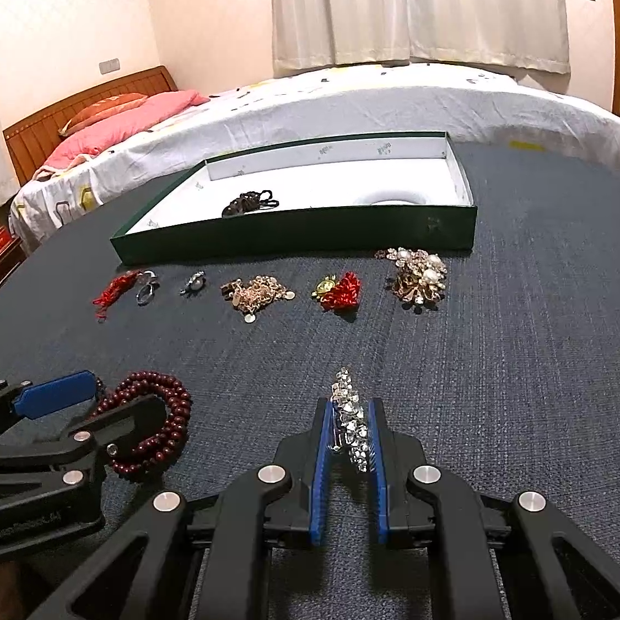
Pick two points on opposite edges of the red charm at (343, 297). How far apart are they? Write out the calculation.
Physical span: about 2.3 cm
Endpoints: (331, 309), (360, 281)
Span in pixels = sqrt((360 - 331)^2 + (309 - 281)^2) = 40 px
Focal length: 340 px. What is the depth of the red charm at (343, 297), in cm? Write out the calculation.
Distance from the camera = focal length * physical span / span in pixels = 340 * 2.3 / 40 = 19.5 cm
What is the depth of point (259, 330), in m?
0.196
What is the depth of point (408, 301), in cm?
19.3
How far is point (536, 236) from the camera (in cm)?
23.5
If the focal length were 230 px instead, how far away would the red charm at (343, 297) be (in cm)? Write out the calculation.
Distance from the camera = focal length * physical span / span in pixels = 230 * 2.3 / 40 = 13.2 cm
